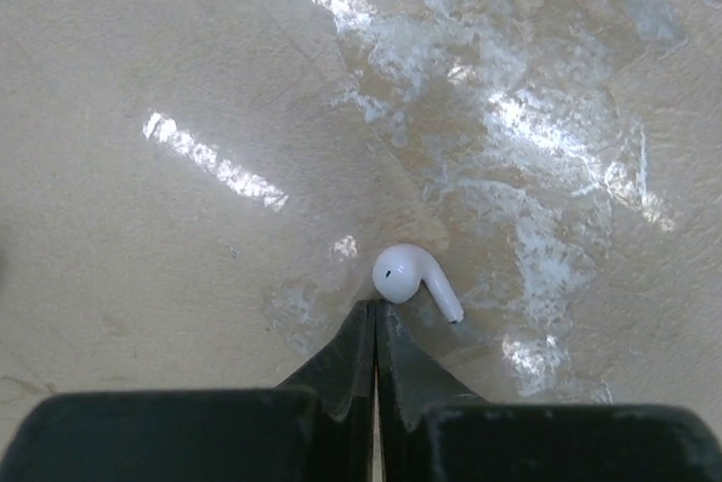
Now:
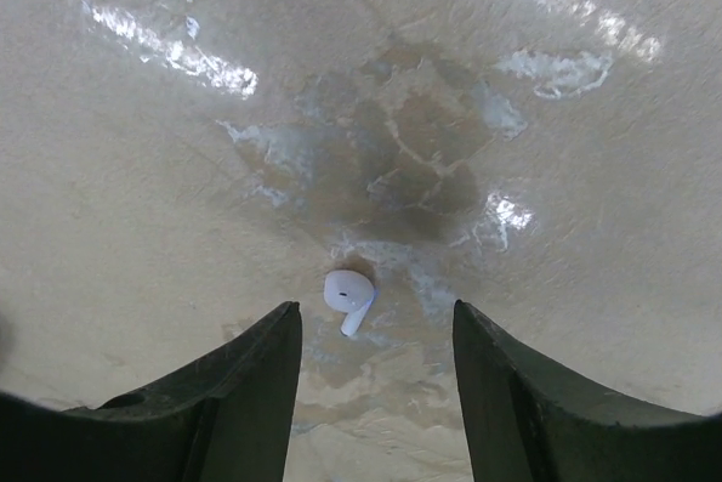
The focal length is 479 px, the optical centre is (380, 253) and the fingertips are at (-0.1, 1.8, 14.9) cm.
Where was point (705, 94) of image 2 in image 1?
out of view
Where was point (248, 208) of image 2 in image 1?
[333, 120]
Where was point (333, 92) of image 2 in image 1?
out of view
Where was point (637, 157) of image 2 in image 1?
out of view
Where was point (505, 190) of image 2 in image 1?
[651, 124]
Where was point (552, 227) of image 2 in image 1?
[706, 181]
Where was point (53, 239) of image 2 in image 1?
[91, 143]
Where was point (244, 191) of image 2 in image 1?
[334, 97]
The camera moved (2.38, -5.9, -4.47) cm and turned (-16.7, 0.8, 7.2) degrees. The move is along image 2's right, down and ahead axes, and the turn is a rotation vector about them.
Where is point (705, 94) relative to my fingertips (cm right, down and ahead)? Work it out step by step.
In image 1: out of view, so can't triangulate
Depth ≈ 13.9 cm
Right of the camera ≈ 9.6 cm
Down from the camera ≈ -4.7 cm
From the fingertips = (right, down, depth) − fingertips = (9.6, -4.7, 13.9) − (-0.1, 1.8, 14.9) = (9.7, -6.5, -1.0) cm
Between the fingers? no
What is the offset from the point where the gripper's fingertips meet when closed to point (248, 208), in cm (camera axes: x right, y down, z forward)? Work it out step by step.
In image 1: (333, 120)
Lens distortion: small
With the camera's turn undone = (333, 120) rotated by (16.7, -0.8, -7.2) degrees = (291, -40)
Shift in y = -40 − 208 = -248 px
Pixels from centre = -40 − 253 = -293 px
Depth = (focal length × move down − pixels from centre × move ahead) ÷ shift = (479 × (-5.9) − (-293) × (-4.47)) ÷ (-248) = (-2826.1 − 1309.71) ÷ (-248) = -4135.81 ÷ (-248) = 16.7 cm
Right of the camera = (x − centre x) × depth ÷ focal length = (248 − 380) × 16.7 ÷ 479 = -4.6 cm
Down from the camera = (y − centre y) × depth ÷ focal length = (208 − 253) × 16.7 ÷ 479 = -1.6 cm
From the fingertips = (right, down, depth) − fingertips = (-4.6, -1.6, 16.7) − (-0.1, 1.8, 14.9) = (-4.5, -3.4, 1.8) cm
Between the fingers? no
